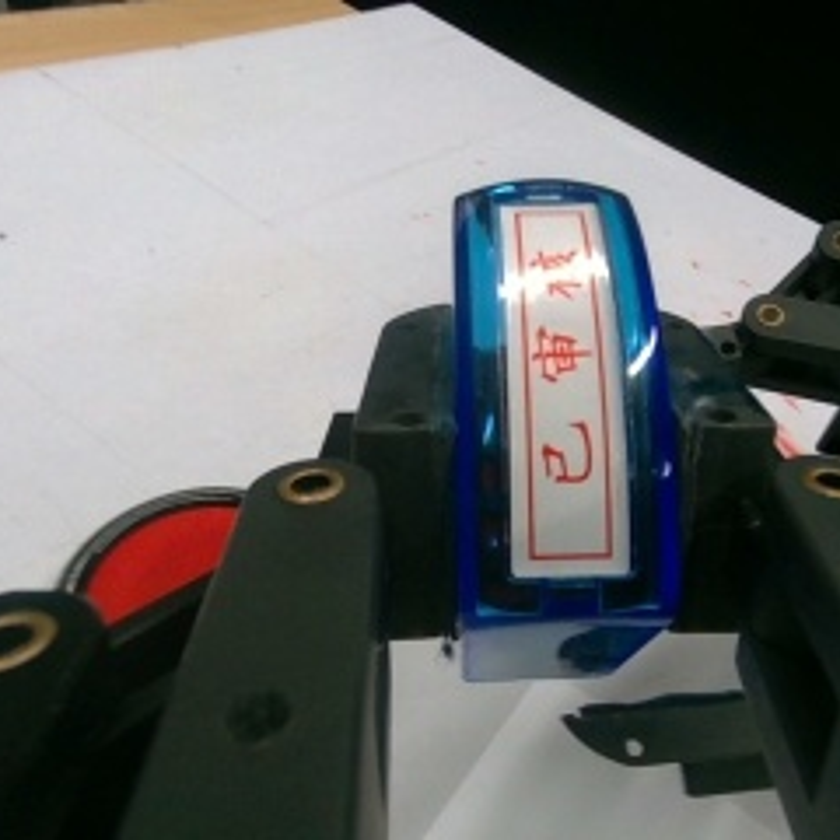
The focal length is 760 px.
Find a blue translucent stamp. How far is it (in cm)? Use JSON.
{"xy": [568, 460], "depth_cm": 8.7}
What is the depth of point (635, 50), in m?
0.588
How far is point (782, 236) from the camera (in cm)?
43.8
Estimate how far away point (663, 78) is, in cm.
59.2
